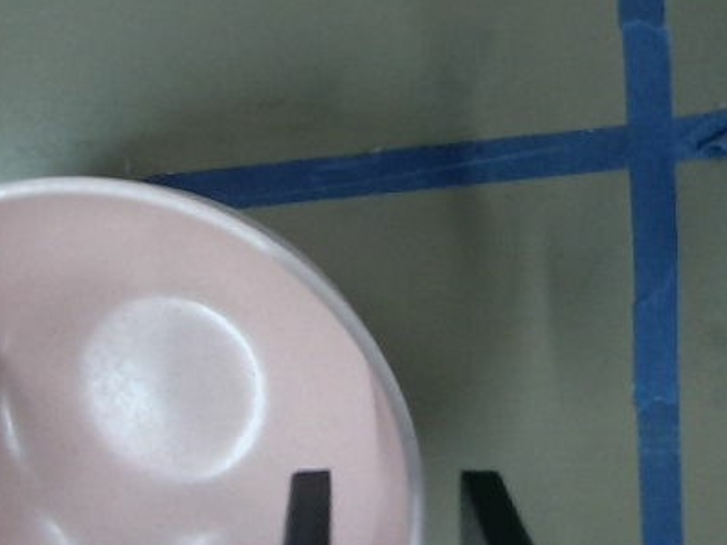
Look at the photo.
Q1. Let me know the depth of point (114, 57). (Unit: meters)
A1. 0.192 meters.

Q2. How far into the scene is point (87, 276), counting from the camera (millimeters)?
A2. The depth is 186 millimeters.

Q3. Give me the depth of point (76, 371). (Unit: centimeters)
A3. Around 19.7 centimeters.

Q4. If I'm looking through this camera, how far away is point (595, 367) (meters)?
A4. Maybe 0.206 meters.

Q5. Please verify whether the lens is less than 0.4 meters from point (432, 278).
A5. Yes.

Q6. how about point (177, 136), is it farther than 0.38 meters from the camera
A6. No.

